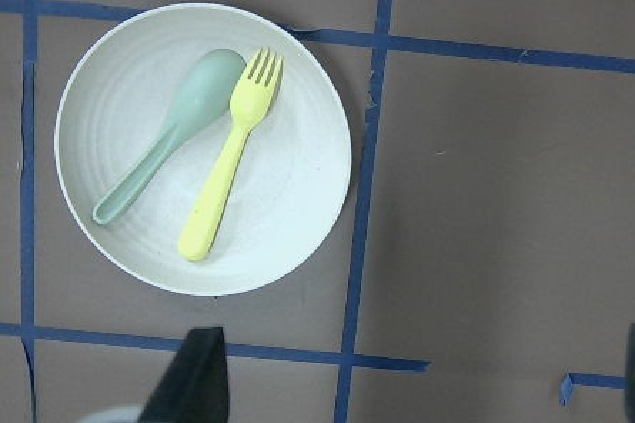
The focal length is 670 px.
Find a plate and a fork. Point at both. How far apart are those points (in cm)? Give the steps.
Plate: at (287, 197), depth ≈ 47.5 cm
Fork: at (256, 89), depth ≈ 44.4 cm
Gap across the image ≈ 7.5 cm
Depth gap = 47.5 − 44.4 = 3.1 cm
Distance = √(gap across the image² + depth gap²) = √(7.5² + 3.1²) = 8.1 cm
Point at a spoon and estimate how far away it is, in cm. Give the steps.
Location: (201, 97)
Edges: (123, 212), (233, 53)
Span in the image = √((233 − 123)² + (212 − 53)²) = 193 px
Physical span ≈ 13.4 cm
Depth = focal length × physical span / span in the image = 670 × 13.4 / 193 = 46.5 cm
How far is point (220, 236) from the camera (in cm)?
47.7
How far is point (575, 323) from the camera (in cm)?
49.8
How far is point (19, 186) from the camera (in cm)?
47.4
